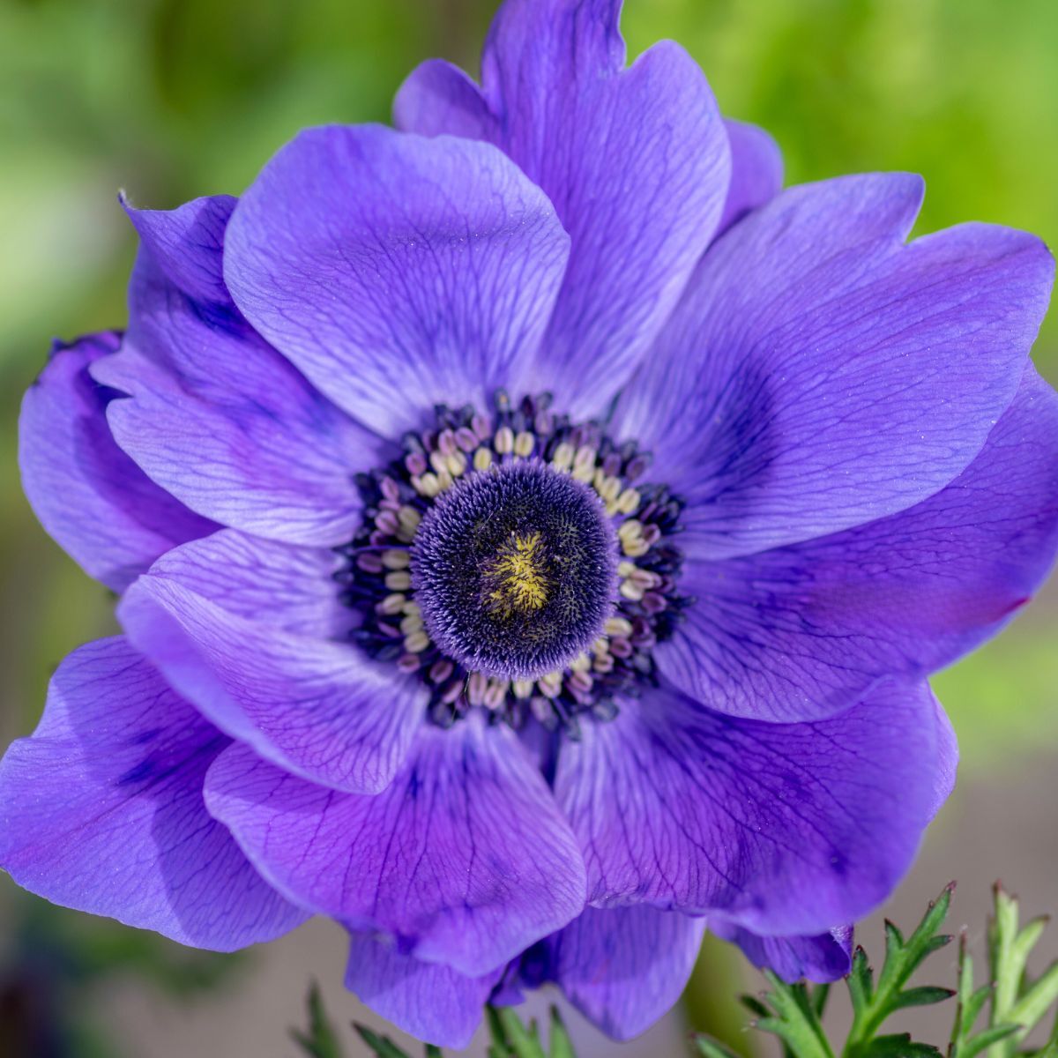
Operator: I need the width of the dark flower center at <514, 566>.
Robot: about 0.024 m
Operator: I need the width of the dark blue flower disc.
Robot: about 0.014 m
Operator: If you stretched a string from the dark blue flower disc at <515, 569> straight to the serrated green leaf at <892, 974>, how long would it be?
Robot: about 0.038 m
